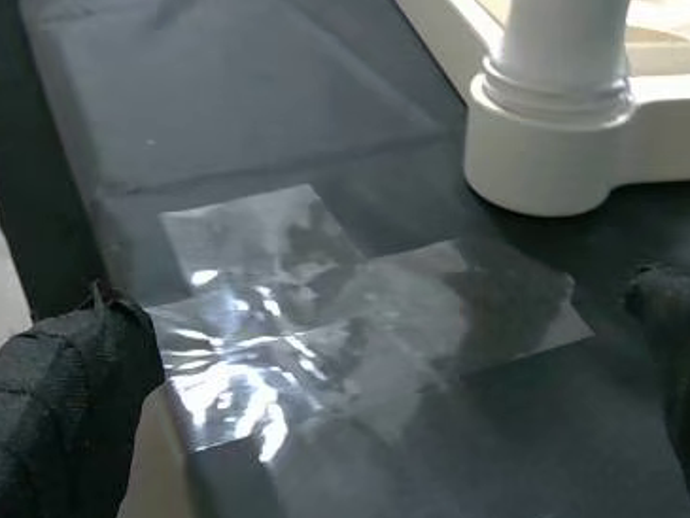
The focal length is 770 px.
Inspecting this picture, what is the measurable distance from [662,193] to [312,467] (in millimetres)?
178

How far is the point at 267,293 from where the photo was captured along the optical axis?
9.02 inches

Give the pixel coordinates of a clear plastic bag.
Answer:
(341, 356)

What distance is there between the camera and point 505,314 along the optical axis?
0.223 m

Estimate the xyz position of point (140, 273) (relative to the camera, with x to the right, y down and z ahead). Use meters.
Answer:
(-0.063, 0.004, 0.237)

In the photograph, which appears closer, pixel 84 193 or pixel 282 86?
pixel 84 193

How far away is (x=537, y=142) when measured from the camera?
254 mm

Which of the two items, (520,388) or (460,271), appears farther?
(460,271)

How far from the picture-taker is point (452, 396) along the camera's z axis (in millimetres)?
196

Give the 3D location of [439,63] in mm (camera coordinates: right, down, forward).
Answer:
(46, -97, 381)

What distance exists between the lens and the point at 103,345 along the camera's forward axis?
86 mm

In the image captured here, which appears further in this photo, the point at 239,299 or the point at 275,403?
the point at 239,299

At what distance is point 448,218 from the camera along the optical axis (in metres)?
0.265

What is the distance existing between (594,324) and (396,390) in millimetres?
64

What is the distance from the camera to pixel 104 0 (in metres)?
0.452

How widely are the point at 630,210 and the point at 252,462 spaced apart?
0.550ft

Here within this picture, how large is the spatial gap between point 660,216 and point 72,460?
239 mm

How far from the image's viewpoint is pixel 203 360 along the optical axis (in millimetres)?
206
